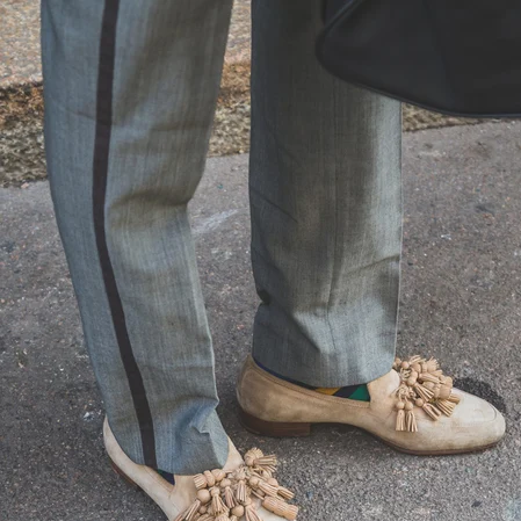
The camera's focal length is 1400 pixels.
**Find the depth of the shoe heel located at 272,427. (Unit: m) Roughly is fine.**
The camera is separated from the shoe heel located at 272,427 by 1.5 m.

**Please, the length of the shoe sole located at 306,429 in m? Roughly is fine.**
Judging from the image, the shoe sole located at 306,429 is about 0.3 m long.

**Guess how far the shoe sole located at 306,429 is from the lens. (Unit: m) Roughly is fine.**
Measured from the camera, the shoe sole located at 306,429 is 1.5 m away.

